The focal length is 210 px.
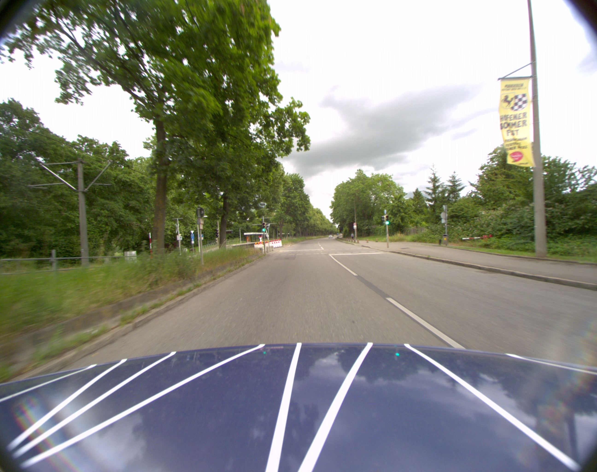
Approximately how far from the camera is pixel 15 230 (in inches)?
585

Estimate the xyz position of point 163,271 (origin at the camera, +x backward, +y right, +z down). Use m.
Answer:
(-5.59, -3.63, 0.88)

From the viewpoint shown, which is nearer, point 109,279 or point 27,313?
point 27,313

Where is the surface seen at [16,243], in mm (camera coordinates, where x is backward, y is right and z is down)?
(-15069, -20372, 366)

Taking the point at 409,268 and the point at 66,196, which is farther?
the point at 66,196

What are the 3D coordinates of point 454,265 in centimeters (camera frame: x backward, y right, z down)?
(-980, 723, 126)

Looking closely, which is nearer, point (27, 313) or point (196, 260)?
point (27, 313)

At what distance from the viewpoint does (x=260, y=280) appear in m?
8.31

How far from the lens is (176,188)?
503 inches

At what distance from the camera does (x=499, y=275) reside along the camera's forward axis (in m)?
7.46

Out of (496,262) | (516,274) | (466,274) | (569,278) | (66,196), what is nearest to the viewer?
(569,278)

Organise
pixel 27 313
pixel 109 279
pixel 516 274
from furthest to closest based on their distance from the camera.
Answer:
1. pixel 516 274
2. pixel 109 279
3. pixel 27 313

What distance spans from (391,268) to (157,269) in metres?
9.64

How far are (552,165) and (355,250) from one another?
52.6ft

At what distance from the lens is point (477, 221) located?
21554 millimetres

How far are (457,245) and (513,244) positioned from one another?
14.5 feet

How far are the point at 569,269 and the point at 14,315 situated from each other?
14272 mm

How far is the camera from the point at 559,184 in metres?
15.3

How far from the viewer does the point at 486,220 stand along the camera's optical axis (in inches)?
838

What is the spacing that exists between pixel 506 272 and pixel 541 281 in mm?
1379

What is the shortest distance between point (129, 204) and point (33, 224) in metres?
11.4

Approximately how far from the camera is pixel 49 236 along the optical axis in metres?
16.1

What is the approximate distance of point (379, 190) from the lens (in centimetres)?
4382
